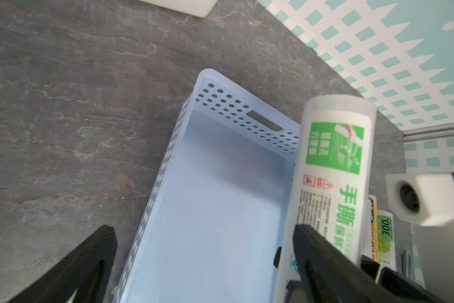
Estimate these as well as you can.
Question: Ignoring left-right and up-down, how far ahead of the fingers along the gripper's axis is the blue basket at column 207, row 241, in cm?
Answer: approximately 11.0 cm

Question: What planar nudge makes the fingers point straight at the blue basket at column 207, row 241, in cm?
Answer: 0.9 cm right and 16.4 cm down

